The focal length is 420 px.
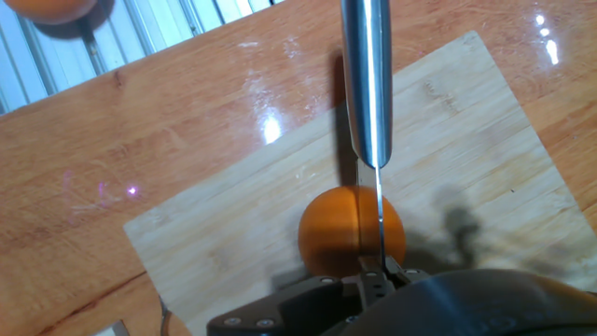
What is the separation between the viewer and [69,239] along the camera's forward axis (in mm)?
357

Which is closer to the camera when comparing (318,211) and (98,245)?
(318,211)

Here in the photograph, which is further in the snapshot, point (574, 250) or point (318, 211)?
point (574, 250)

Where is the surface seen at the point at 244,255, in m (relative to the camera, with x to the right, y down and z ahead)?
(-0.048, 0.069, 0.342)

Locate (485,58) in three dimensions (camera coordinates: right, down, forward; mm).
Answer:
(150, -93, 352)

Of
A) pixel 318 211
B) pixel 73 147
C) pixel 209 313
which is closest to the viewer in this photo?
pixel 318 211

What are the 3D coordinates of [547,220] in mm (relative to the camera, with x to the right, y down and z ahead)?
(198, 42, 346)

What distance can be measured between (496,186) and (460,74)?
9.7cm

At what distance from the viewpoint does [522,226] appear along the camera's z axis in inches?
13.62

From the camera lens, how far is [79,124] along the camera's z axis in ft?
1.19

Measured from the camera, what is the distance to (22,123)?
14.22 inches

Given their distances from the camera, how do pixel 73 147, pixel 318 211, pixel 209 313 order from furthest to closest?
pixel 73 147 → pixel 209 313 → pixel 318 211

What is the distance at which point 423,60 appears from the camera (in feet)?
1.16

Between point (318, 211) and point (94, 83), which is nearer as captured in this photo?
point (318, 211)

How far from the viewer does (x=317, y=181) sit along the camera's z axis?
1.136 feet

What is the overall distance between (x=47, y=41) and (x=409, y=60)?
0.32 meters

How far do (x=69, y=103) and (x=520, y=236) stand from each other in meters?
0.39

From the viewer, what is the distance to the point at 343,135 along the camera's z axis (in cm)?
34.9

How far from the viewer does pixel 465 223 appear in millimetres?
345

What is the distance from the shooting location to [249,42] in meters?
0.37

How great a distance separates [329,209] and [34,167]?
0.26 meters

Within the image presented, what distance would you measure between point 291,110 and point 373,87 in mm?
188

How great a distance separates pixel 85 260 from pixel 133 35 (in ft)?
0.65
